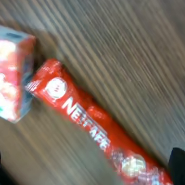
teleop check: sideways distance from claw to the red Nescafe stick packet at (92,130)? [inches]
=> 0.2 inches to the right, roughly.
Still short of the red Nescafe stick packet at (92,130) after the jaws advance 0.78 inches straight ahead?
=> yes
